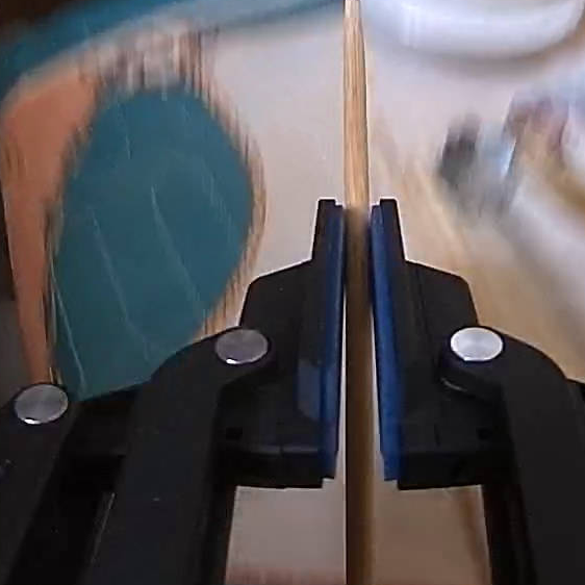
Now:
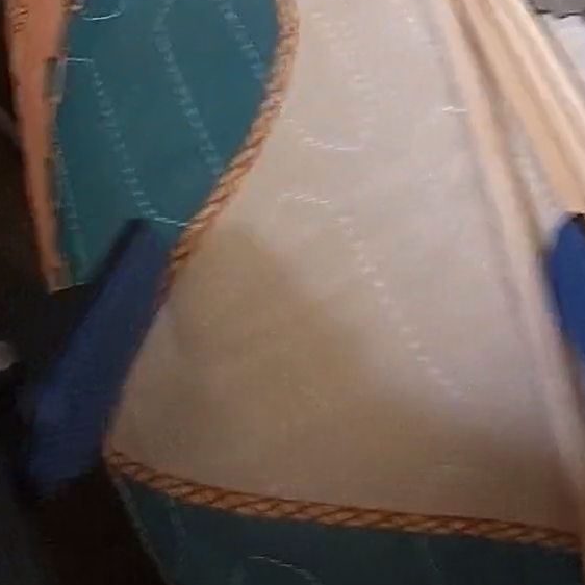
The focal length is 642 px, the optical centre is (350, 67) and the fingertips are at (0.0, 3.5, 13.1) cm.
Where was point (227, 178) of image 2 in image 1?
[208, 324]
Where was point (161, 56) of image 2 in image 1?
[152, 219]
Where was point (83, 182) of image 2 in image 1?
[82, 319]
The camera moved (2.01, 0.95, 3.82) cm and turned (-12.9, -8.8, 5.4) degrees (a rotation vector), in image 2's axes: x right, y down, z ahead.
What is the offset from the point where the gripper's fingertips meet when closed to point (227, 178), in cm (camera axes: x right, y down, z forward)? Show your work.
In image 1: (208, 324)
Lens distortion: significant, but it mostly cancels in the depth
Without the rotation = (208, 324) rotated by (12.9, 8.8, -5.4) degrees = (331, 171)
Disparity in x = 331 - 227 = 104 px
Pixels from centre = 331 - 350 = -19 px
Depth = (focal length * move right - pixels from centre * move ahead) / disparity = (642 * 2.01 - (-19) * 3.82) / 104 = (1290.42 - (-72.58)) / 104 = 1363 / 104 = 13.1 cm
Right of the camera = (x - centre x) * depth / focal length = (227 - 350) * 13.1 / 642 = -2.5 cm
Down from the camera = (y - centre y) * depth / focal length = (178 - 67) * 13.1 / 642 = 2.3 cm
Offset = (right, down, depth) - fingertips = (-2.5, 2.3, 13.1) - (0.0, 3.5, 13.1) = (-2.5, -1.2, 0.0) cm
Between the fingers? maybe
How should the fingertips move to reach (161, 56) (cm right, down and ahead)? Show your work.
In image 1: (152, 219)
Lens distortion: significant, but it mostly cancels in the depth
Without the rotation = (152, 219) rotated by (12.9, 8.8, -5.4) degrees = (268, 81)
Disparity in x = 268 - 161 = 107 px
Pixels from centre = 268 - 350 = -82 px
Depth = (focal length * move right - pixels from centre * move ahead) / disparity = (642 * 2.01 - (-82) * 3.82) / 107 = (1290.42 - (-313.24)) / 107 = 1603.66 / 107 = 15.0 cm
Right of the camera ~ -4.6 cm
Down from the camera ~ -0.3 cm
Offset = (right, down, depth) - fingertips = (-4.6, -0.3, 15.0) - (0.0, 3.5, 13.1) = (-4.6, -3.8, 1.9) cm
Between the fingers? no
